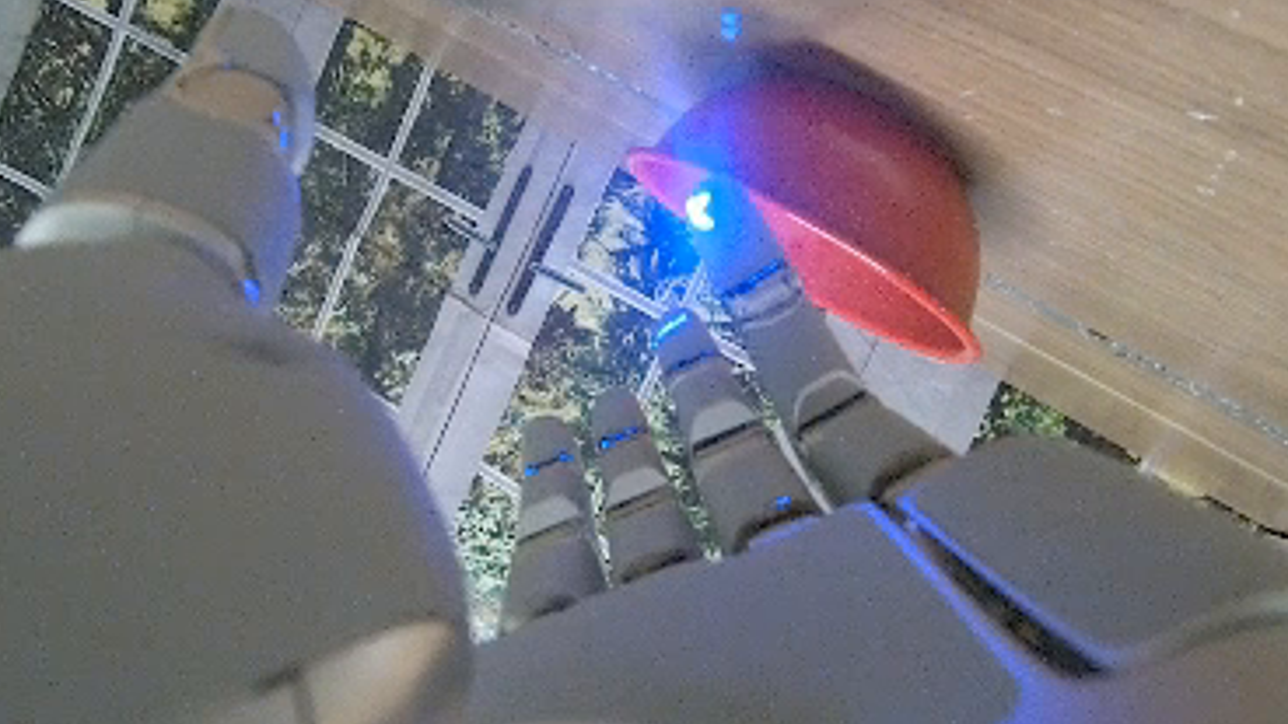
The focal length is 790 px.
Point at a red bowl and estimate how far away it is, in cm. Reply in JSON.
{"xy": [845, 201], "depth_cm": 25.5}
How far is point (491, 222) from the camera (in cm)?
75.4
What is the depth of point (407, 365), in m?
0.767
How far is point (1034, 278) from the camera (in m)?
0.365
